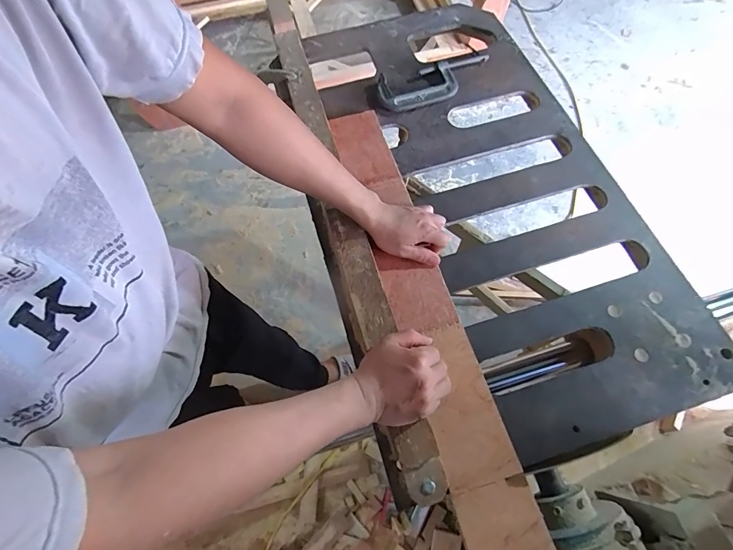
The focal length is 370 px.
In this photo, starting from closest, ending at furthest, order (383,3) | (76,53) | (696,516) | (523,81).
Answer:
(76,53) < (696,516) < (523,81) < (383,3)

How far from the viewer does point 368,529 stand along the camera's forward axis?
1.058 m

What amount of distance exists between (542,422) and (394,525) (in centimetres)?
80.1

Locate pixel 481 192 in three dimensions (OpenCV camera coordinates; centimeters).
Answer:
(18.9, -13.5, 60.1)

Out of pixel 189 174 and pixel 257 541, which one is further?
pixel 189 174

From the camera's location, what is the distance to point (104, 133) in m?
0.291

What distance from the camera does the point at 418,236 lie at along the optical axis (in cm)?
51.7

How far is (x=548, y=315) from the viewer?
0.520m

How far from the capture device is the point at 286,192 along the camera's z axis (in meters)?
1.597

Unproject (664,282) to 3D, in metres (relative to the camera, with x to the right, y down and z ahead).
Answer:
(0.435, 0.011, 0.534)

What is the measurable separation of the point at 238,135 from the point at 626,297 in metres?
0.558

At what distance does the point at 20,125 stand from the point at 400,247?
1.311 ft

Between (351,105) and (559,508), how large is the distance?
0.724 meters

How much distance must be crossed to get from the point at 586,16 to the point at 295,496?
2868mm

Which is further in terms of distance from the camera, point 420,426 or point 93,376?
point 420,426

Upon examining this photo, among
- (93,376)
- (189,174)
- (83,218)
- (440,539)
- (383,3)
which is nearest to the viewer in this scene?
(83,218)

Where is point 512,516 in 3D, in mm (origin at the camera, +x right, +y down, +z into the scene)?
(164, 271, 411)

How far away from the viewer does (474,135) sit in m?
0.664

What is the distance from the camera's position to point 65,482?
0.203 meters

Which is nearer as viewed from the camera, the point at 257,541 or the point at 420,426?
the point at 420,426

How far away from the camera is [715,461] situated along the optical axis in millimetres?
736

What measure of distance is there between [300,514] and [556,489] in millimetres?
852

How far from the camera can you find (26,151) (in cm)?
20.8
